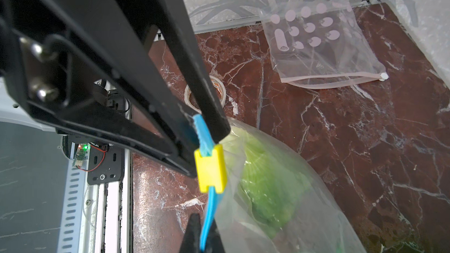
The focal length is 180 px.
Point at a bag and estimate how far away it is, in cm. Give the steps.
Position in the image: (322, 55)
Endpoints: (270, 51), (364, 37)
Span in pixels = √((364 - 270)² + (51 - 37)²) = 95 px
Real span ≈ 23.7 cm
Depth = focal length × real span / span in pixels = 180 × 23.7 / 95 = 44.9 cm
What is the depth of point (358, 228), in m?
0.319
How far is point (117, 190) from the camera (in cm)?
36.8
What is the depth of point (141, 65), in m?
0.062
